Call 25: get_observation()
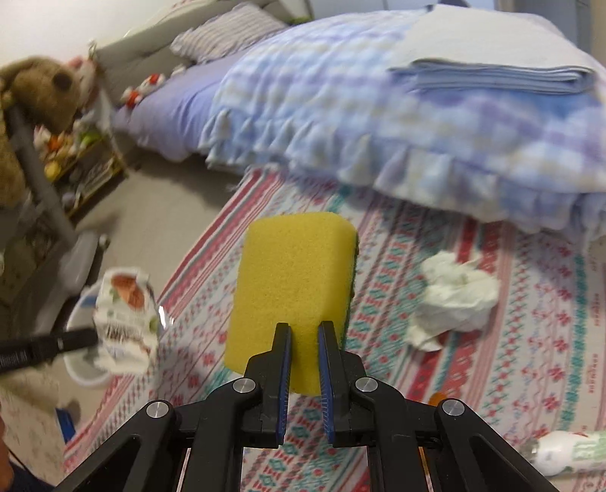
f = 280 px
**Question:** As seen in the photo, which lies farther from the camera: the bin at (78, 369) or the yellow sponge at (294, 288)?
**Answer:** The bin is more distant.

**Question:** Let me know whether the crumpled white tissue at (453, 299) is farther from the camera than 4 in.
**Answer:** yes

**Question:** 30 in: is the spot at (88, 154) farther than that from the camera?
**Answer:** yes

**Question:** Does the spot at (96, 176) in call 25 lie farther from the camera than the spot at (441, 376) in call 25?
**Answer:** yes

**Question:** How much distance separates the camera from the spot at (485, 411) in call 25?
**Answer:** About 6.6 in.

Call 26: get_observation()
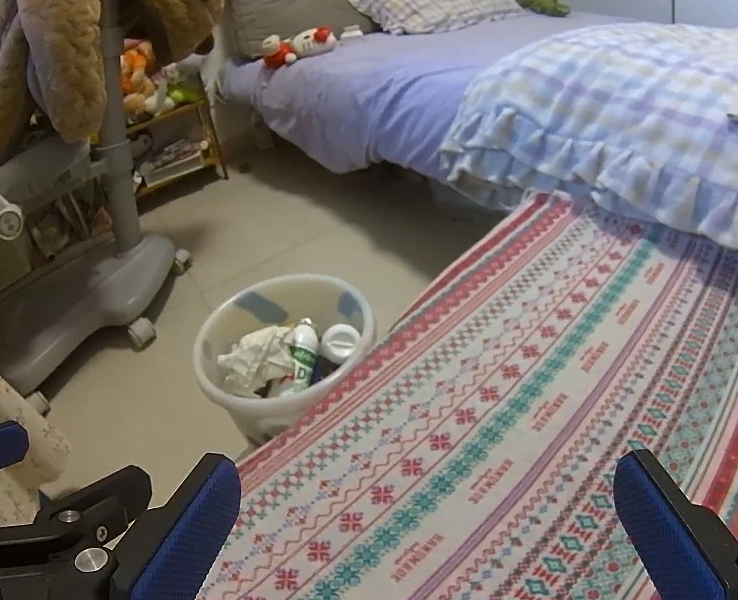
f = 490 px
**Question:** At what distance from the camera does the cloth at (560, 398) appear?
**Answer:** Close to 13.5 in.

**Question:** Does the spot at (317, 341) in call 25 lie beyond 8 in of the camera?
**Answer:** no

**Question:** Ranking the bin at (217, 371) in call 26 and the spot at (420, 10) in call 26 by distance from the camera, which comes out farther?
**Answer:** The spot at (420, 10) in call 26.

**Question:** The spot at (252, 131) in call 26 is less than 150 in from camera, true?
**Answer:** yes

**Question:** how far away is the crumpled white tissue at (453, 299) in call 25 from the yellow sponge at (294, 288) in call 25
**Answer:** It's about 5.7 in.

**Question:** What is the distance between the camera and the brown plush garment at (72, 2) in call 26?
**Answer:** Estimated at 25.7 in.

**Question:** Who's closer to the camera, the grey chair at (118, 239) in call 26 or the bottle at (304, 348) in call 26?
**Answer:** That would be the bottle.

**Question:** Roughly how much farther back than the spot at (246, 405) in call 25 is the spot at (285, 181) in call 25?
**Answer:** I'd say 13.5 in.

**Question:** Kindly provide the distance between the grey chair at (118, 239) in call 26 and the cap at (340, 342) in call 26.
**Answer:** They're about 37.3 in apart.

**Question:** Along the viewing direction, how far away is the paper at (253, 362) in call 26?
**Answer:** Its depth is about 17.2 in.

